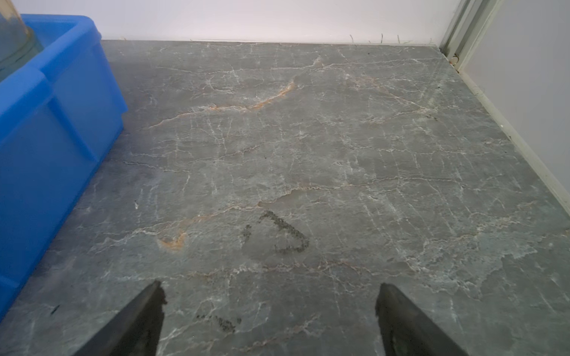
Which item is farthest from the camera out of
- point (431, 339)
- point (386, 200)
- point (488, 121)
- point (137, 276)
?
point (488, 121)

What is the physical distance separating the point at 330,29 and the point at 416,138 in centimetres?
24.2

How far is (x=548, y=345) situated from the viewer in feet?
0.54

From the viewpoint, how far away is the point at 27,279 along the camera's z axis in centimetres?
16.4

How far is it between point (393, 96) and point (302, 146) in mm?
137

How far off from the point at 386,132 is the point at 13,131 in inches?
11.24

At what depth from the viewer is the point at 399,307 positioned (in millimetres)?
86

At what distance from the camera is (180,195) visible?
21.0 cm

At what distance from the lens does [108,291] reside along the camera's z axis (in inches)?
6.51

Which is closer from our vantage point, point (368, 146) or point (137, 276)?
point (137, 276)

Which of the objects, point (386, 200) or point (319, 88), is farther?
point (319, 88)

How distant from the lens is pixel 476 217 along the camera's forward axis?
0.21 metres

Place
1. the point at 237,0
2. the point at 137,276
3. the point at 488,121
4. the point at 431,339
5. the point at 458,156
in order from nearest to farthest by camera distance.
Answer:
the point at 431,339 < the point at 137,276 < the point at 458,156 < the point at 488,121 < the point at 237,0

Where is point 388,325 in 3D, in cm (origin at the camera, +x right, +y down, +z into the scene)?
(3.5, 4.7, 9.4)

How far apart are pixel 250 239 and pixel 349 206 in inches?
3.28

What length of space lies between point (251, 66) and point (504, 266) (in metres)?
0.31

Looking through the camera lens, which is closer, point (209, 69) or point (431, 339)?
point (431, 339)

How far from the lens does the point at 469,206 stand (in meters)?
0.22

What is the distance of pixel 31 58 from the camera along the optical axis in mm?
160

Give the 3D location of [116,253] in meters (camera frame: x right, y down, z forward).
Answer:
(-0.122, 0.050, 0.179)

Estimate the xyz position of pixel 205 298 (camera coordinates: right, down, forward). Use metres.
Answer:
(-0.052, 0.072, 0.167)

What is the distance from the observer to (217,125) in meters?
0.26

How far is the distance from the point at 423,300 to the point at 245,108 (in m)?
0.22
